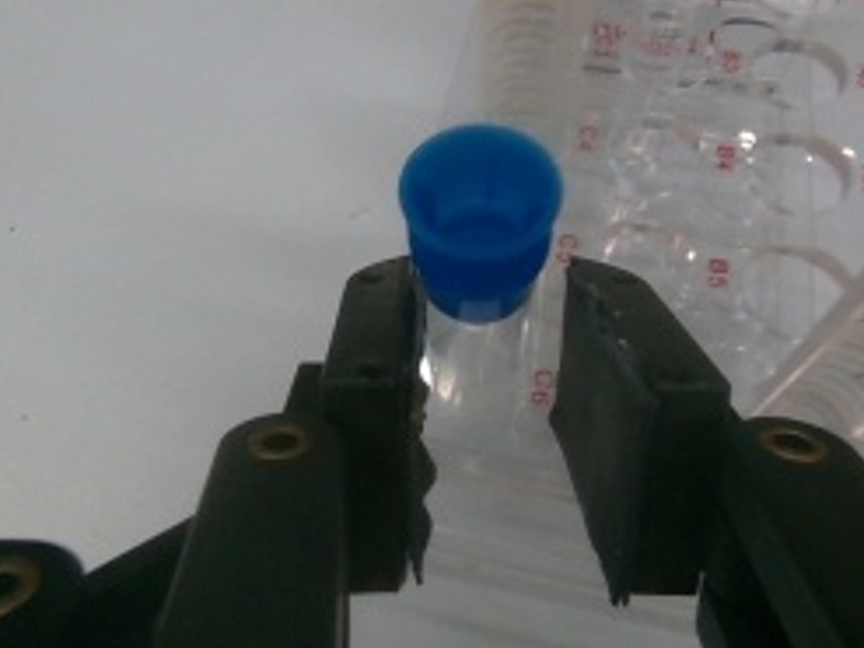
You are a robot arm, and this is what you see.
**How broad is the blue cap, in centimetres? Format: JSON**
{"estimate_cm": 1.4}

